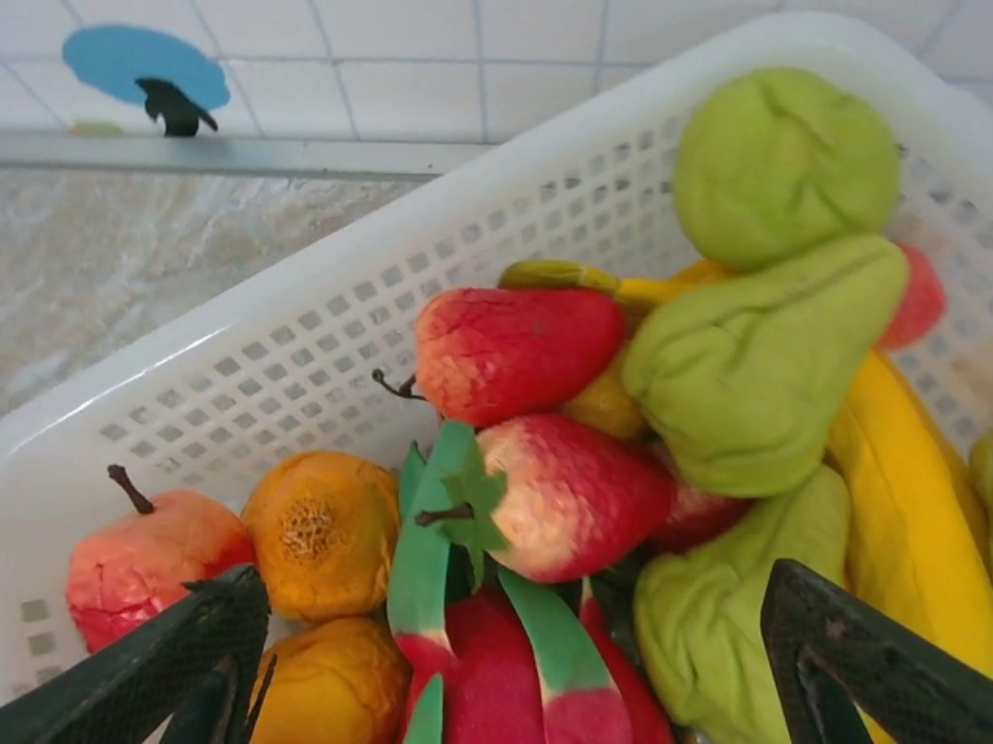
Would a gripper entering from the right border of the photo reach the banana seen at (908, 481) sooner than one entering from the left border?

yes

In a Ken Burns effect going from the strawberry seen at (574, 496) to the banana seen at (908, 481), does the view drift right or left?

right

